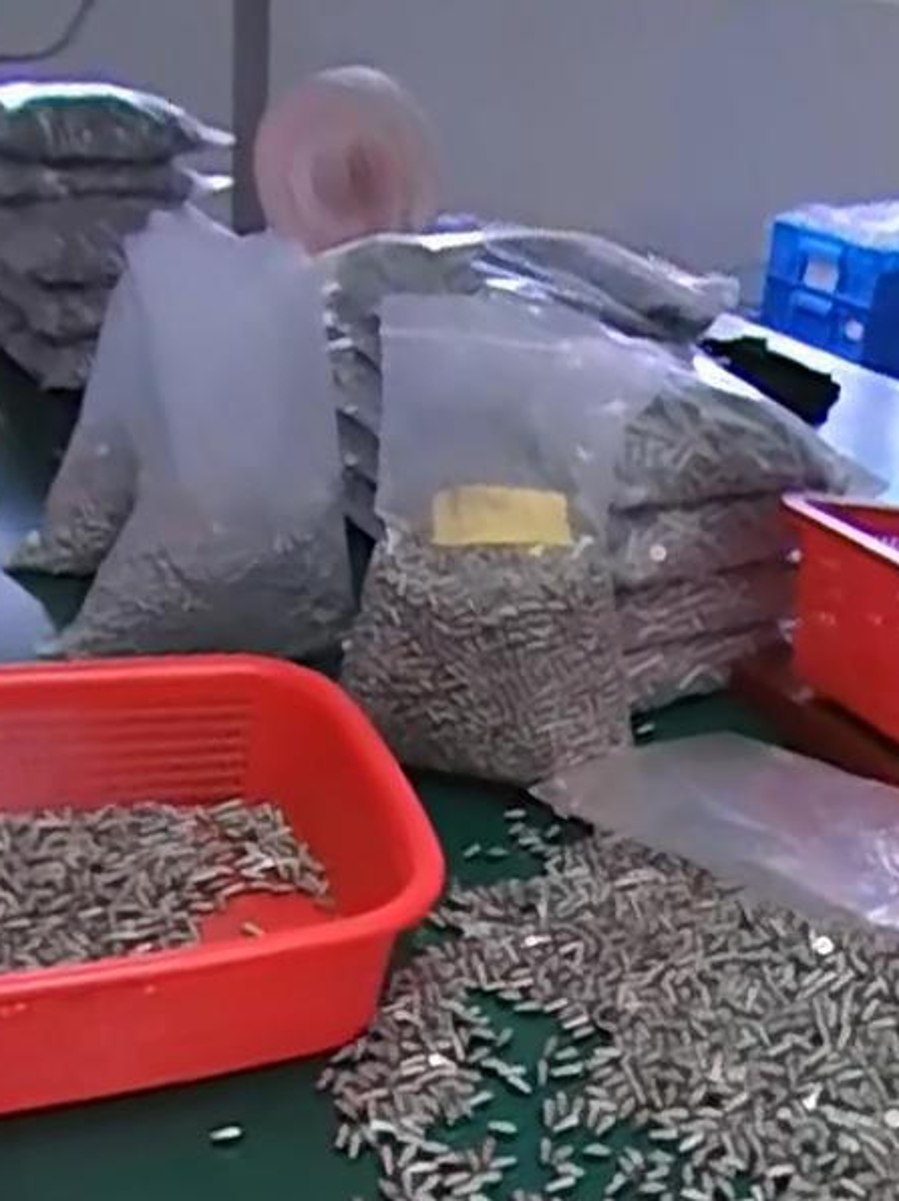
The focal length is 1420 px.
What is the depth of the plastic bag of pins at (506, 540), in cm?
69.4
